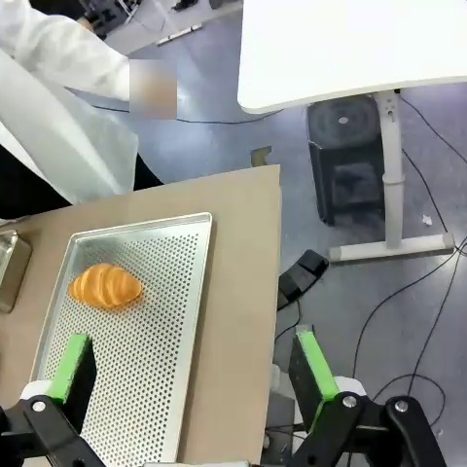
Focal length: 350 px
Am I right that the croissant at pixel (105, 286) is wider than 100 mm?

no

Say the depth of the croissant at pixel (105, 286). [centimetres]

51.3

